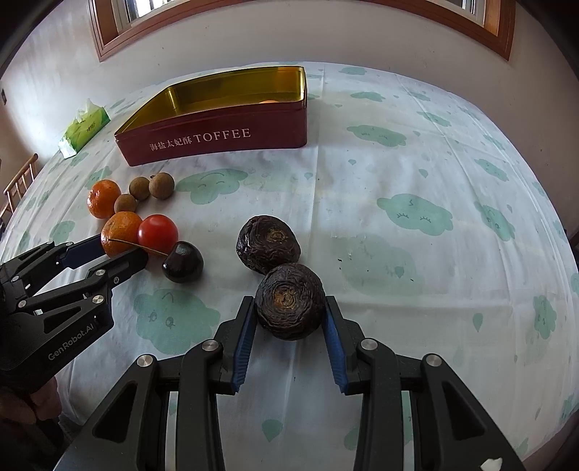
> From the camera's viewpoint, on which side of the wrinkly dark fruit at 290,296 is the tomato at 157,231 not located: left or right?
right
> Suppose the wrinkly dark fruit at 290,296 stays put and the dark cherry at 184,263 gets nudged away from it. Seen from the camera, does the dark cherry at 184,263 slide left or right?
left
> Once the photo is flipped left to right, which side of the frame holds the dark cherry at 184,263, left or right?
right
